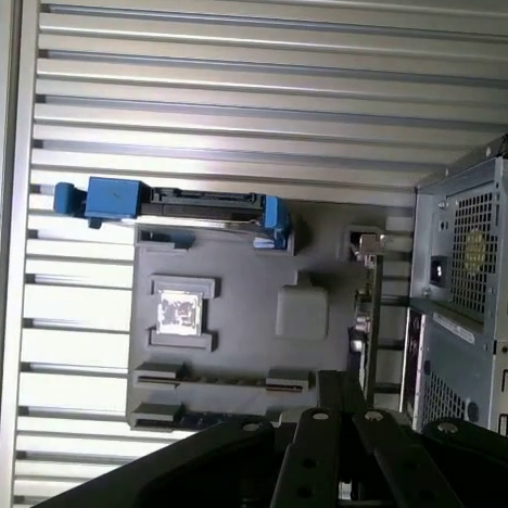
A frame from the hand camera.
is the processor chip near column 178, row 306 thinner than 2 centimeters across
nope
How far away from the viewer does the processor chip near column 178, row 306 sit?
Approximately 0.360 meters.
